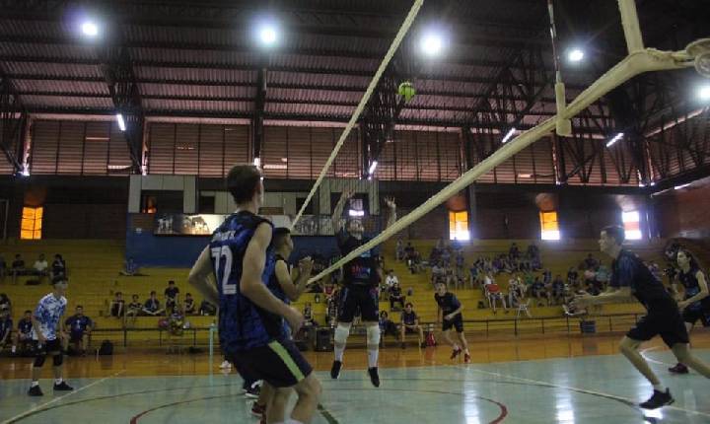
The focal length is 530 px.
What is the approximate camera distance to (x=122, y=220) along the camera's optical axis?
32125 millimetres

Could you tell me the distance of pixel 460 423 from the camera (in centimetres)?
541

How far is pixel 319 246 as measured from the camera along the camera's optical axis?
2859 cm

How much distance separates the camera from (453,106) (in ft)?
101

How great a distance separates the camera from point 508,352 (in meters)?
14.8

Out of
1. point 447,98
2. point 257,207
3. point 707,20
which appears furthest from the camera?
point 447,98

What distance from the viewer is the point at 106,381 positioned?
10.4 metres

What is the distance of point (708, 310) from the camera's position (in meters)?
9.31

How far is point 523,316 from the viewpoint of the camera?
23.6 meters

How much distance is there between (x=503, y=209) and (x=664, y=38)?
14997mm

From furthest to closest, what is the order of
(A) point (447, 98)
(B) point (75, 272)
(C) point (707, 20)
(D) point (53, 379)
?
(A) point (447, 98) > (B) point (75, 272) > (C) point (707, 20) > (D) point (53, 379)

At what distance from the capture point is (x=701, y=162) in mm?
29781

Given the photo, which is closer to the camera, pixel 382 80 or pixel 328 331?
pixel 328 331

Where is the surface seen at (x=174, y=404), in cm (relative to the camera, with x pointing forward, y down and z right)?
(719, 259, -243)

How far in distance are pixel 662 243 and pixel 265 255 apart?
120 feet

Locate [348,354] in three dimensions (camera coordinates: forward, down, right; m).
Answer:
(15.95, 4.25, -0.19)

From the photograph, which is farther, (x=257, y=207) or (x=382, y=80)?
(x=382, y=80)

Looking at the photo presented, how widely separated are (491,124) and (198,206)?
54.1ft

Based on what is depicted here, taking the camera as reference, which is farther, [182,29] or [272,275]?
[182,29]

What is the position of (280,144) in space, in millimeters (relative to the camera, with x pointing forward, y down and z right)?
(32812, -4148, -4572)

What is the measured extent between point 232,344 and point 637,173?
37.2 meters

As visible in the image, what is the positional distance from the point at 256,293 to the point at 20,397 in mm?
7405

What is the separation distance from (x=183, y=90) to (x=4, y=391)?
21692 millimetres
